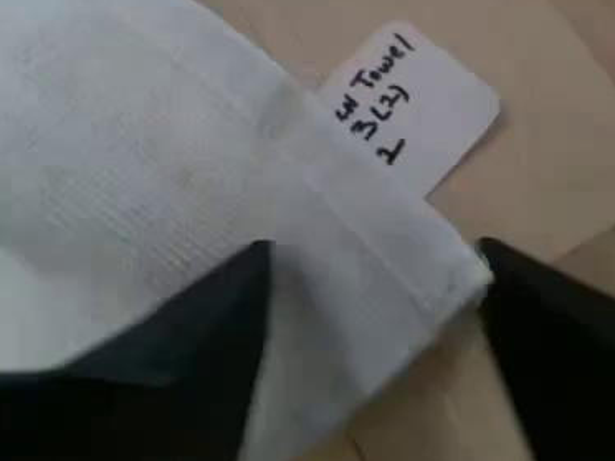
The vertical component of the small white label seen at [410, 114]'s offset from the gripper axis, in the wrist image, is 1.0 in up.
The off-center distance of the small white label seen at [410, 114] from the gripper centerline is 0.3 in to the right.
Along the tool axis, the small white label seen at [410, 114] sits beyond the tool tip by 0.8 in.
